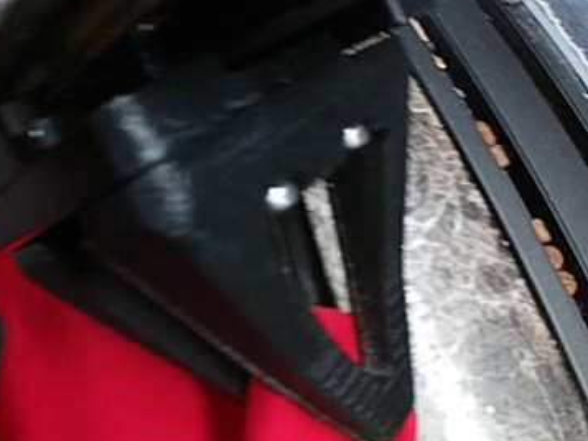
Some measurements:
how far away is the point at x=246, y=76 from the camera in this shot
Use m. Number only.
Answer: 0.073
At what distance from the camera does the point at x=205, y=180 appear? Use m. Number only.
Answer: 0.067
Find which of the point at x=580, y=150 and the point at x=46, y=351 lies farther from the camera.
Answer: point at x=580, y=150
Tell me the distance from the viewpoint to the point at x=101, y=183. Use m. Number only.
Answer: 0.065
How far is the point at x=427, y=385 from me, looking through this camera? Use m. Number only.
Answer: 0.135
